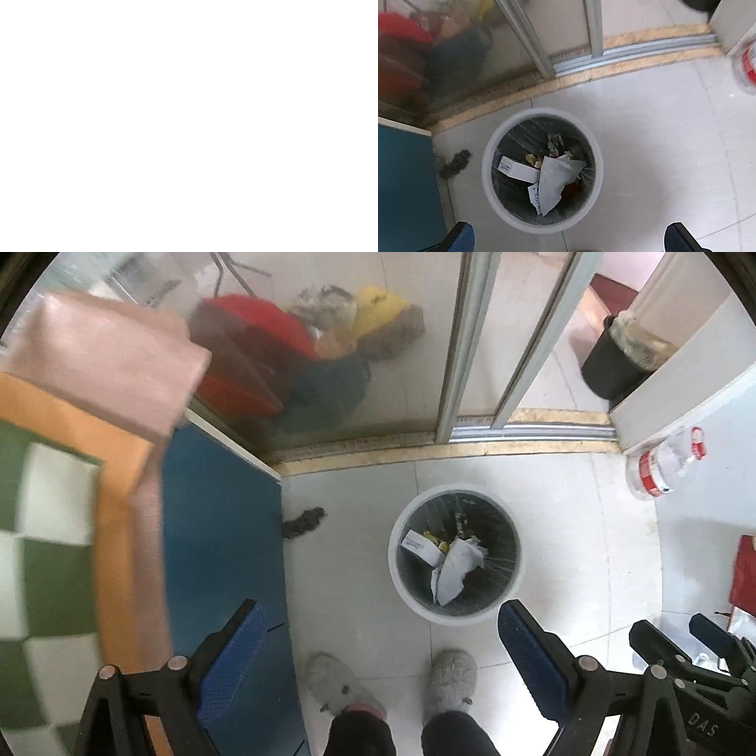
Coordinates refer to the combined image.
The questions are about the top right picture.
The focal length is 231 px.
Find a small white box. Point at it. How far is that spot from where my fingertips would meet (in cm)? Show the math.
Where the fingertips would meet: pixel (569, 222), depth ≈ 12.9 cm
Small white box: pixel (513, 168), depth ≈ 48.3 cm
Forward = object depth - fingertip depth = 48.3 - 12.9 = 35.4 cm
Right of the fingertips ≈ -11.7 cm
Down from the fingertips ≈ -1.6 cm
Straight-line distance = √(forward² + right² + down²) = √(35.4² + (-11.7)² + (-1.6)²) = 37.3 cm
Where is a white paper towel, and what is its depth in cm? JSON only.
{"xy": [554, 181], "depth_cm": 51.3}
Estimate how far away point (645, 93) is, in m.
0.690
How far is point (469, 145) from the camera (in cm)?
76.3
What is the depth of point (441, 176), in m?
0.754
